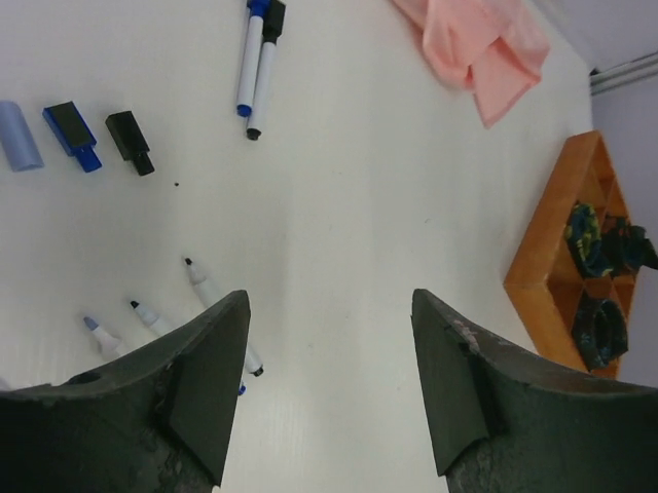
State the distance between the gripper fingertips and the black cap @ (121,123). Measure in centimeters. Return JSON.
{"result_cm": 14.9}
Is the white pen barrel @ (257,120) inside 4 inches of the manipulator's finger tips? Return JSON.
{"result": false}
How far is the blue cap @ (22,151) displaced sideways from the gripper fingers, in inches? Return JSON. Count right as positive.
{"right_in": -5.5}
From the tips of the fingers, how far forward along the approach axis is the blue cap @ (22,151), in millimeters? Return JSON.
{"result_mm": 69}
